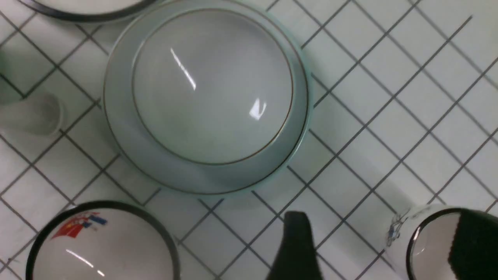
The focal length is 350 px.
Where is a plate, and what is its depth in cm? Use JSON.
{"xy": [163, 171], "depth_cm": 30.6}
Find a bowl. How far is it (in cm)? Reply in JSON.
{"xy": [212, 85], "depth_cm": 31.5}
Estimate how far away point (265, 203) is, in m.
0.328
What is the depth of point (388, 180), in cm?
33.5
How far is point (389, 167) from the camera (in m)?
0.335
